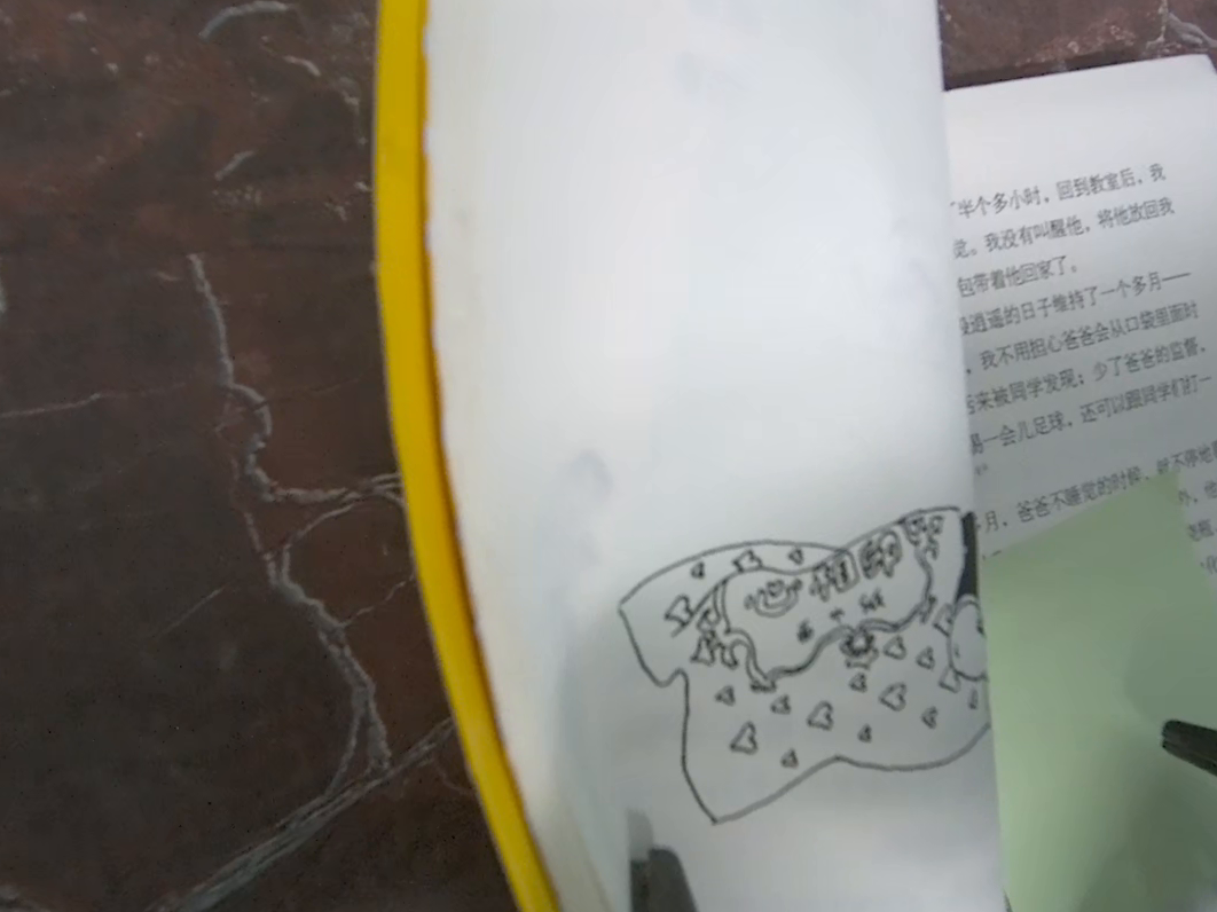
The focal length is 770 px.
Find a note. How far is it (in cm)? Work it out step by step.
Pixel: (1115, 651)
Endpoints: (1030, 538), (1178, 905)
Span in the image = √((1178 - 1030)² + (905 - 538)²) = 396 px
Physical span ≈ 7.9 cm
Distance = focal length · physical span / span in the image = 770 · 7.9 / 396 = 15.4 cm
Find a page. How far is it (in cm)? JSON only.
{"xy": [1115, 312], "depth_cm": 17.2}
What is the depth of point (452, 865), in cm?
14.2
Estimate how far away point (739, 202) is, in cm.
10.2
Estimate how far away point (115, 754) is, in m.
0.130
